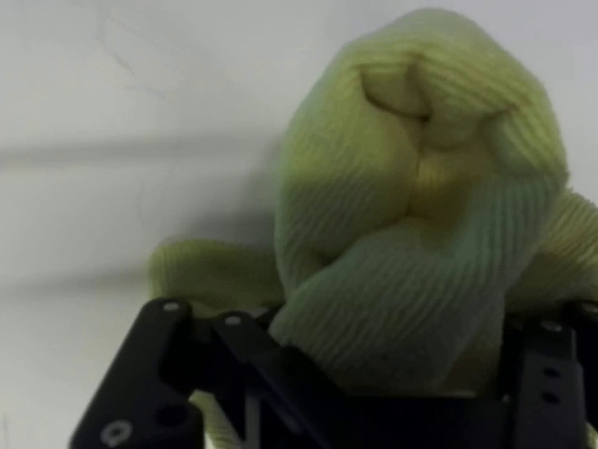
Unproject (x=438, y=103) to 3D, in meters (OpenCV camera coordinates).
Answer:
(0.034, -0.030, 0.115)

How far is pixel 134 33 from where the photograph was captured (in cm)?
14.5

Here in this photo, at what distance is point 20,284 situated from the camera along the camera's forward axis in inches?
5.85

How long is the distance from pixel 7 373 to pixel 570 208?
18.6cm

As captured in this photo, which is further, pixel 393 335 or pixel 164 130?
pixel 164 130

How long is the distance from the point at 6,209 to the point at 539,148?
15.8 cm

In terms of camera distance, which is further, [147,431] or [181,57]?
[181,57]

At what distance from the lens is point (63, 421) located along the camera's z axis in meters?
0.155

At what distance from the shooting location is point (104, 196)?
149 mm

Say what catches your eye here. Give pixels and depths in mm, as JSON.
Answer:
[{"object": "towel", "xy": [413, 274], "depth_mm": 108}]

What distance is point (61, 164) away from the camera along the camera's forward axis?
0.147 m

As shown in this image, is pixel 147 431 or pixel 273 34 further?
pixel 273 34

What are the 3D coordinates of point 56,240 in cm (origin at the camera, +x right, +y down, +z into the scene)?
(-8.2, 0.5, 14.9)

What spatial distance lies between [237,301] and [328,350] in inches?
2.03

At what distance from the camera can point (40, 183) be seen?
0.480 ft

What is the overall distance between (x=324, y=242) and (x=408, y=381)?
0.130 feet

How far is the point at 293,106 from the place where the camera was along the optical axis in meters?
0.154

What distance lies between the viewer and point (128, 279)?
0.152 meters
